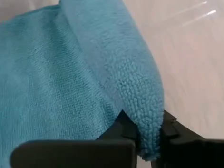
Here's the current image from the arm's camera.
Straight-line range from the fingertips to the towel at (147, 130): 1.4 inches.
